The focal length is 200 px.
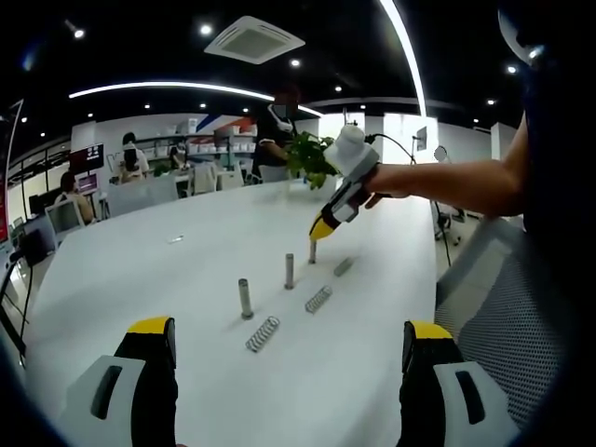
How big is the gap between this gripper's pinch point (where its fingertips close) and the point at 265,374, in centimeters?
10.1

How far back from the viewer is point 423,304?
0.811ft

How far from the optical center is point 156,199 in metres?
0.951

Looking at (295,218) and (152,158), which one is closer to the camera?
(295,218)

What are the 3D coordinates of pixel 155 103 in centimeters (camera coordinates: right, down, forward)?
(-341.6, -312.6, 319.0)

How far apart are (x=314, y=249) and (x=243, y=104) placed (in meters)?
5.632

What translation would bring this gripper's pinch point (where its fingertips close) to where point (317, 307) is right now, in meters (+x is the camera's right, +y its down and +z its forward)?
(0.028, 0.049, 0.143)

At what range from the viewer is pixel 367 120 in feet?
15.407

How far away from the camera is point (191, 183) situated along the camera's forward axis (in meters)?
2.522

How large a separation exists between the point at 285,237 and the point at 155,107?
17.496ft

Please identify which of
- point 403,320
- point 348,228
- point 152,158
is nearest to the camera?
point 403,320

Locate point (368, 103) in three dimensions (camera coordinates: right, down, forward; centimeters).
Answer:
(208.0, -356.0, 442.6)

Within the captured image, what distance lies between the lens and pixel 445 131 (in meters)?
3.361

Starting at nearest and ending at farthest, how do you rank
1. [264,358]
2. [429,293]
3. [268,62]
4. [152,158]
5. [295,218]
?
[264,358] < [429,293] < [295,218] < [268,62] < [152,158]

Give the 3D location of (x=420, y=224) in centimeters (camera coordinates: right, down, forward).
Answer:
(45.9, -2.0, 61.2)

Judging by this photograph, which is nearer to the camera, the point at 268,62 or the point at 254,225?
the point at 254,225

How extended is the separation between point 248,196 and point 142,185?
652mm

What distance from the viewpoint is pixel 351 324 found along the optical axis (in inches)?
8.88

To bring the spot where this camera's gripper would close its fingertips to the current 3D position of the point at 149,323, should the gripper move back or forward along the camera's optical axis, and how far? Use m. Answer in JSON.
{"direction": "back", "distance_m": 0.038}

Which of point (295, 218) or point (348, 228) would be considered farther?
point (295, 218)

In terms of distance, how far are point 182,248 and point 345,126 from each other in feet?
1.410

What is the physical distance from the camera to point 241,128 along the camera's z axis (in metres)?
4.724

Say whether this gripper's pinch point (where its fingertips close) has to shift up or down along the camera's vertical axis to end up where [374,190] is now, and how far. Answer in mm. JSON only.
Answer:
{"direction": "up", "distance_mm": 119}

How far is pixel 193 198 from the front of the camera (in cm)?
98.9

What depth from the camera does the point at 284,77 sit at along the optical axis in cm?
339.9

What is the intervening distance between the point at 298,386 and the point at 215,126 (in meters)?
5.503

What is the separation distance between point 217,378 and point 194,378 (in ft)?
0.084
